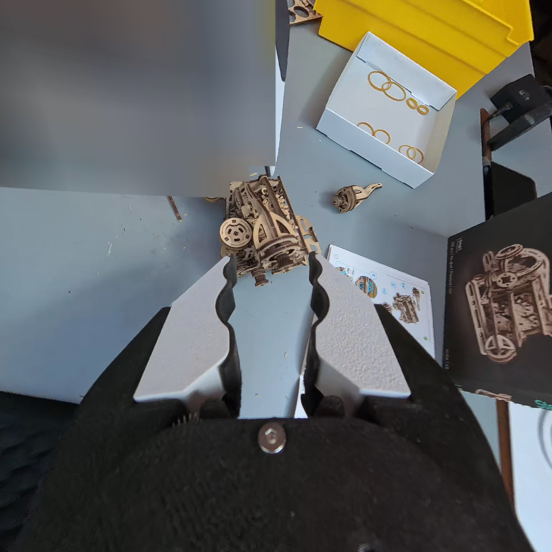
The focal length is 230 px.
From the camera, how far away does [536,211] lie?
0.230m

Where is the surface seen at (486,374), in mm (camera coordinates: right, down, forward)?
(206, 96, 227)

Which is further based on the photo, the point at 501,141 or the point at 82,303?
the point at 501,141

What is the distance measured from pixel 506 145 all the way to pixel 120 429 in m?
0.640

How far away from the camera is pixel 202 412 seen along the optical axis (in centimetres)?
5.8

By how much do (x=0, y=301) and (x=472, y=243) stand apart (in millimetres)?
490

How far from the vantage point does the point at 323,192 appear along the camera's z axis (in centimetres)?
30.0

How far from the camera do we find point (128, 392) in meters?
0.063

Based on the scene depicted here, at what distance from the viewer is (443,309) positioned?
297 millimetres

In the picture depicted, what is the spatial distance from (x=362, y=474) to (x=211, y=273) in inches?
3.66

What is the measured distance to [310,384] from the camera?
0.738ft

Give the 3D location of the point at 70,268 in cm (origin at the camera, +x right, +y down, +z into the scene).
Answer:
(-19.0, -0.7, 21.4)

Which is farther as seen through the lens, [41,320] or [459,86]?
[459,86]

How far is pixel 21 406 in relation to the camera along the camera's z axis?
173 mm

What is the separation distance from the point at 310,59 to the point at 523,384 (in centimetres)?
47.7

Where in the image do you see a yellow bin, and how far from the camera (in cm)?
(433, 27), 32.5 cm

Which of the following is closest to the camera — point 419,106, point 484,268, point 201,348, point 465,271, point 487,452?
point 487,452

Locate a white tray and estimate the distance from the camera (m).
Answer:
(388, 113), 0.364 m

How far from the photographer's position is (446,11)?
1.009ft
